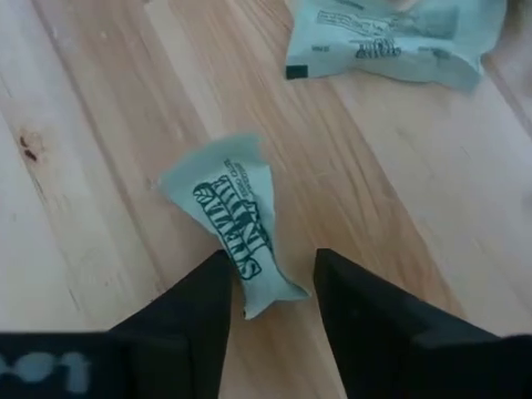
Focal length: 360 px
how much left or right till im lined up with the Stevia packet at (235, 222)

Looks like 0.013 metres left.

